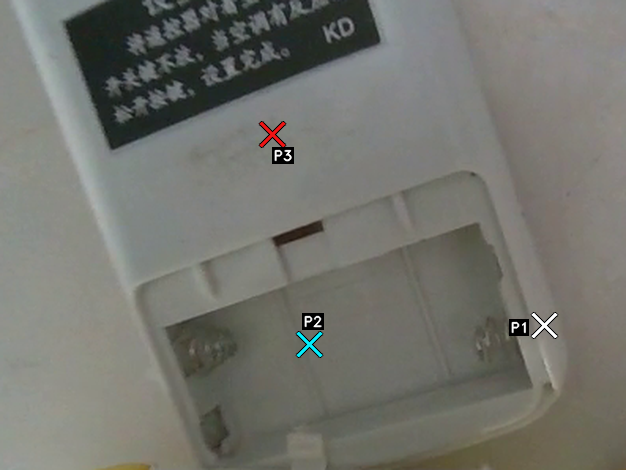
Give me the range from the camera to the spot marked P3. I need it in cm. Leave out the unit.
7.8
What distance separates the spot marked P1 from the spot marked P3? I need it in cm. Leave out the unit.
4.2
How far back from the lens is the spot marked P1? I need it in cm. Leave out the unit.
7.5
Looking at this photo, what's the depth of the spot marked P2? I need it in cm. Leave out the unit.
9.4
